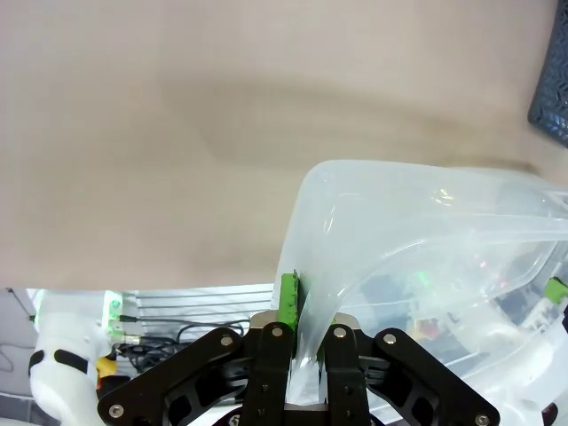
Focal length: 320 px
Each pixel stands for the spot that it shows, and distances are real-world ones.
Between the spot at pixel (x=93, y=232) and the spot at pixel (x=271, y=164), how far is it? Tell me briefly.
Roughly 21.3 cm in a straight line.
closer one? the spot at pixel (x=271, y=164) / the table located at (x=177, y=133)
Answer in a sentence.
It looks like the table located at (x=177, y=133) is nearer.
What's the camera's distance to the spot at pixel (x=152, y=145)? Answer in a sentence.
The camera is 28.5 cm from the spot at pixel (x=152, y=145).
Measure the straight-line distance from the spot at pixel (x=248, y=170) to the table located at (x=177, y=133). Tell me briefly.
About 8.4 cm apart.
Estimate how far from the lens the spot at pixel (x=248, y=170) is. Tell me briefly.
About 32.9 cm.
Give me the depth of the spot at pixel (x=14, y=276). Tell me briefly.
Estimated at 31.6 cm.
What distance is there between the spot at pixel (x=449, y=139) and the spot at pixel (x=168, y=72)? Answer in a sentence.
That's roughly 34.0 cm.
